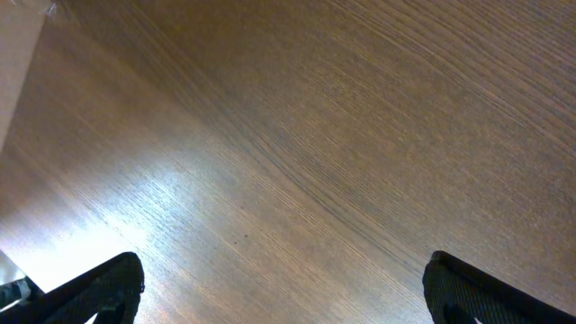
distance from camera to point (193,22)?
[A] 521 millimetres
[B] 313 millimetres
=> B
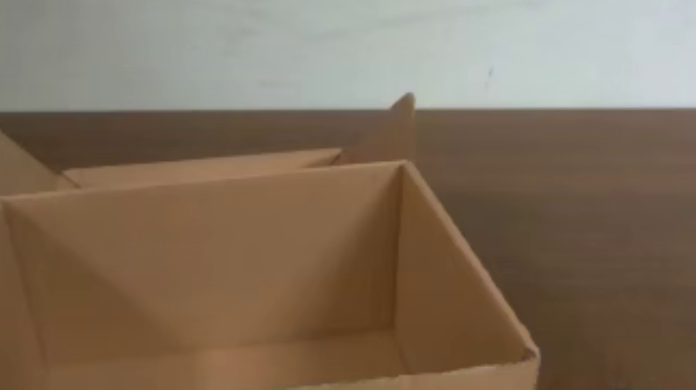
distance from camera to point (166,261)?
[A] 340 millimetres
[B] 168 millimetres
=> A
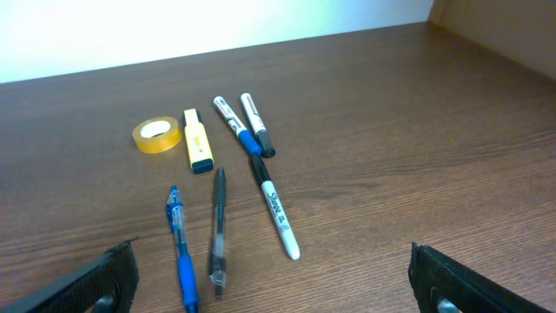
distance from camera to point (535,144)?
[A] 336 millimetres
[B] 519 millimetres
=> A
